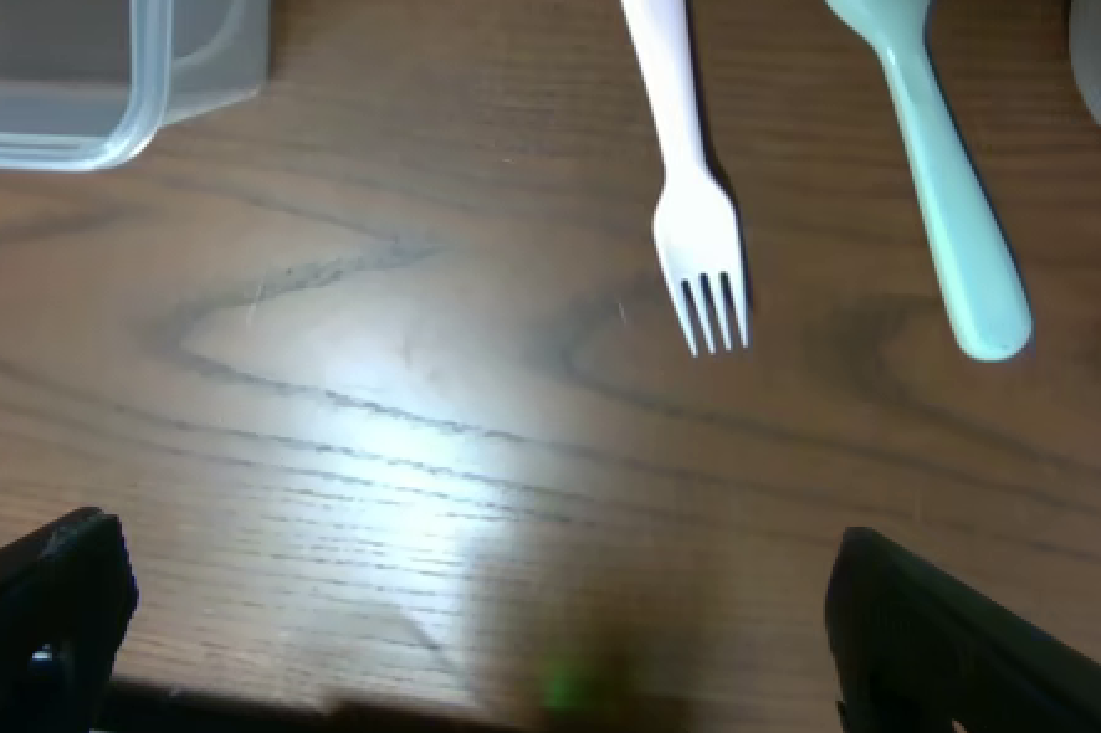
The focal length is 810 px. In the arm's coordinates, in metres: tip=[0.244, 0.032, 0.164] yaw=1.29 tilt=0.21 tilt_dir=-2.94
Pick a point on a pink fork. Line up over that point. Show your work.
Pink fork: at (667, 95)
Spot straight below the gripper: (523, 266)
Offset right in the image: about 0.042 m
Offset up in the image: about 0.056 m
Image right, in the arm's axes = (cos(yaw), sin(yaw)) = (cos(1.29), sin(1.29)) = (0.277, 0.961)
Image up, in the arm's axes = (-sin(yaw), cos(yaw)) = (-0.961, 0.277)
Move = offset right * image right + offset up * image up = 0.042 * (0.277, 0.961) + 0.056 * (-0.961, 0.277) = (-0.042, 0.056) m
New position = tip + move = (0.244, 0.032) + (-0.042, 0.056) = (0.202, 0.088) m
Length of the move = sqrt((-0.042)^2 + 0.056^2) = 0.070 m
Lined up before the move (within 0.02 m)? 0.070 >= 0.02, so no
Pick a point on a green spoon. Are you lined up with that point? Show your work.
Green spoon: at (915, 83)
Spot straight below the gripper: (523, 266)
Offset right in the image: about 0.114 m
Offset up in the image: about 0.060 m
Image right, in the arm's axes = (cos(yaw), sin(yaw)) = (cos(1.29), sin(1.29)) = (0.277, 0.961)
Image up, in the arm's axes = (-sin(yaw), cos(yaw)) = (-0.961, 0.277)
Move = offset right * image right + offset up * image up = 0.114 * (0.277, 0.961) + 0.060 * (-0.961, 0.277) = (-0.026, 0.126) m
New position = tip + move = (0.244, 0.032) + (-0.026, 0.126) = (0.218, 0.158) m
Length of the move = sqrt((-0.026)^2 + 0.126^2) = 0.129 m
Lined up (within 0.02 m)? 0.129 >= 0.02, so no
